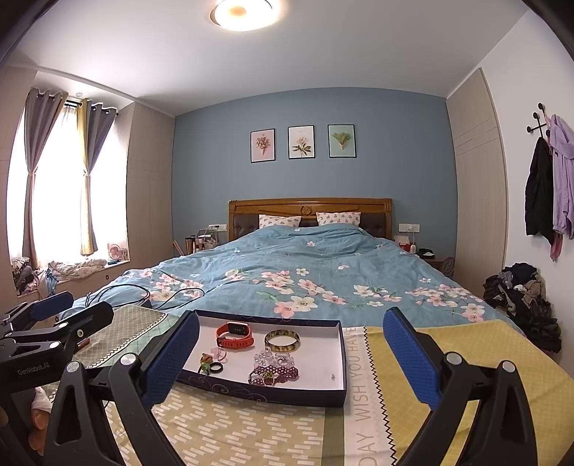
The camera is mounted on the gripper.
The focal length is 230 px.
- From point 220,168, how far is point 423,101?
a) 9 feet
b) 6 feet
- a)
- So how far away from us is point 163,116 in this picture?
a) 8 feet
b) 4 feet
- a)
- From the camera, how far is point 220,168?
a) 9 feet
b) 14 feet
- a)
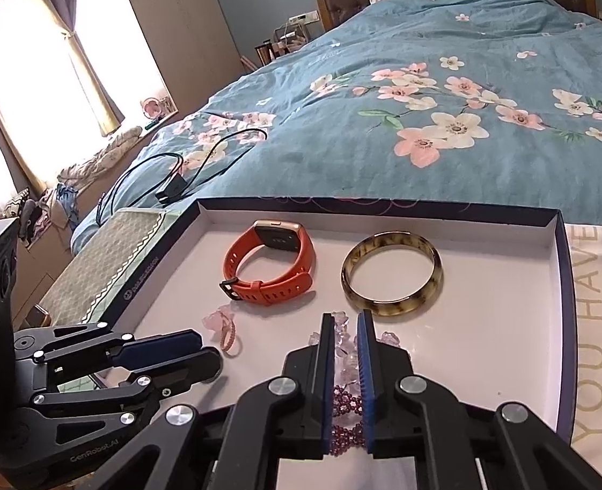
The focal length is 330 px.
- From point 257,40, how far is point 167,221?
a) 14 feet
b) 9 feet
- b)
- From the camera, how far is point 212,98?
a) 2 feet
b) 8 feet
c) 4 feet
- c)
